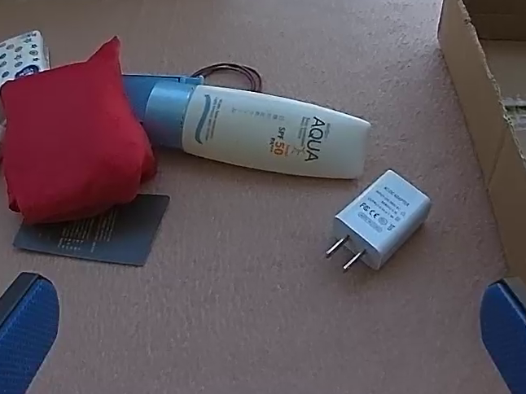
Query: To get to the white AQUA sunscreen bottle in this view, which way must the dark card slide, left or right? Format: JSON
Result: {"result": "right"}
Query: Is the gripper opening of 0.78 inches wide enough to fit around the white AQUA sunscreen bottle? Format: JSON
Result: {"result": false}
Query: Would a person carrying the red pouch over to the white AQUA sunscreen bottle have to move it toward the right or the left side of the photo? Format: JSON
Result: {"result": "right"}
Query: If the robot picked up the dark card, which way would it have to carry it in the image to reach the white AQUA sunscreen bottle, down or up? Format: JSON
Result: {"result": "up"}
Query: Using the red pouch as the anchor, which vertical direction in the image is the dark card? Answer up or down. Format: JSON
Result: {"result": "down"}
